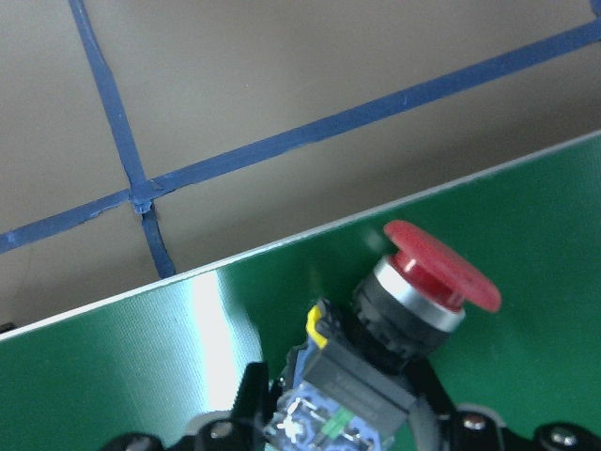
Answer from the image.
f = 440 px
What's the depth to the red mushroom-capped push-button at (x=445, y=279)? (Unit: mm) The depth is 131 mm.
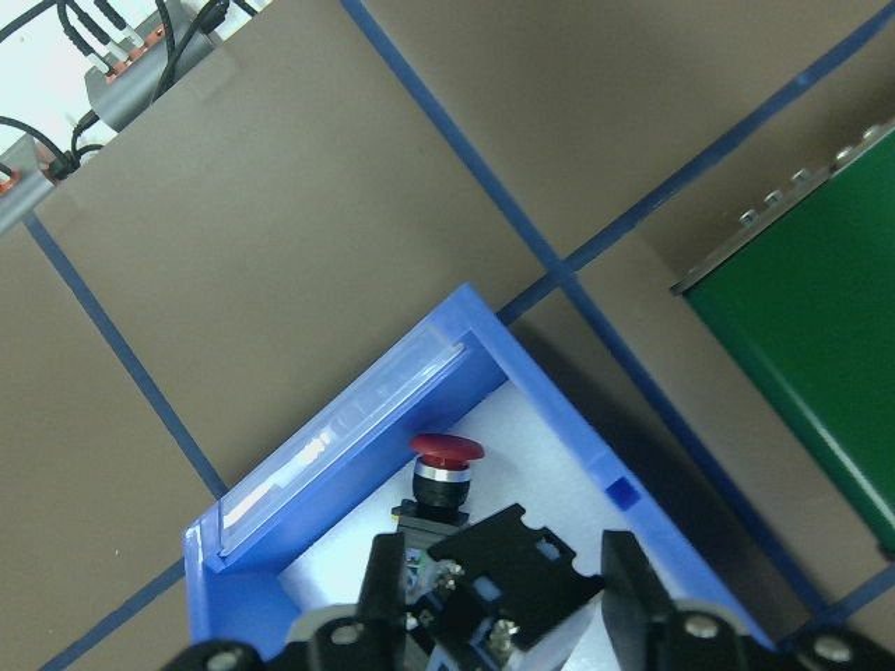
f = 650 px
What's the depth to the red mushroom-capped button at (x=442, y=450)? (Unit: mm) The depth is 325 mm.
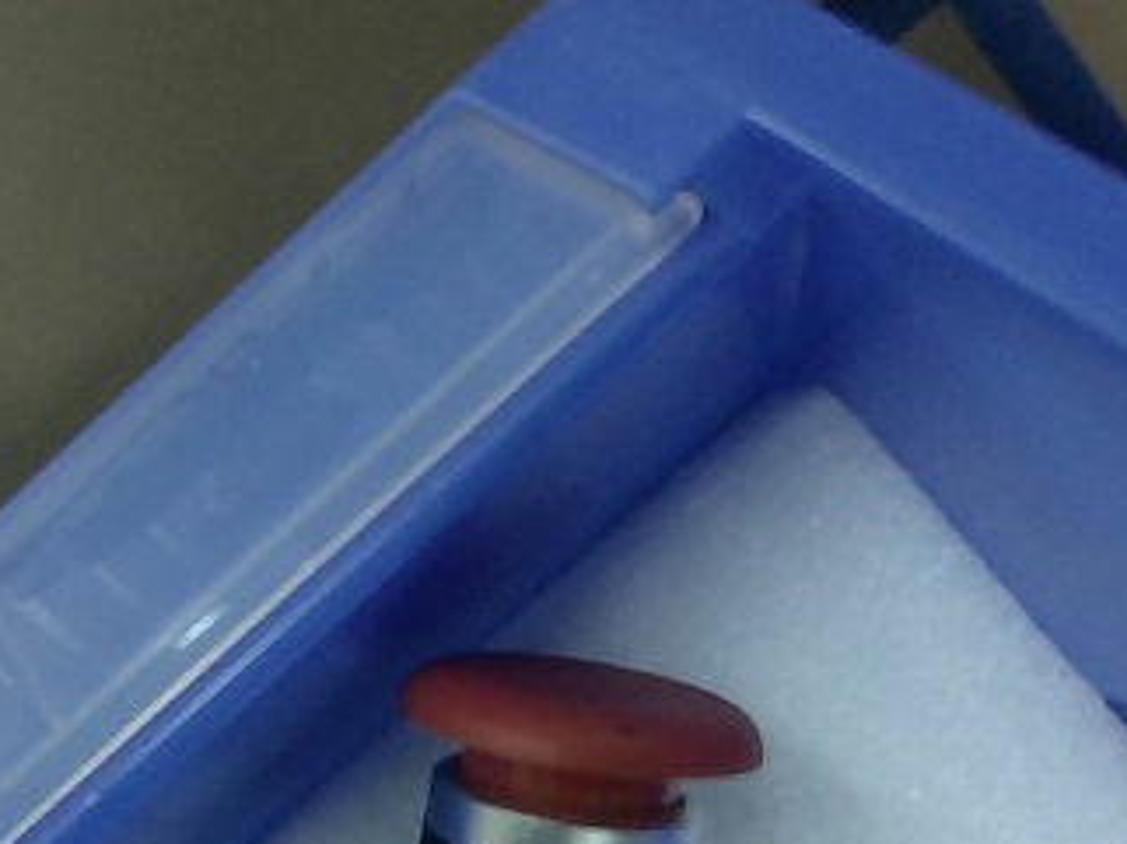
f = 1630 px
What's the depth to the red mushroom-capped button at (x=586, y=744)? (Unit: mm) The depth is 161 mm.
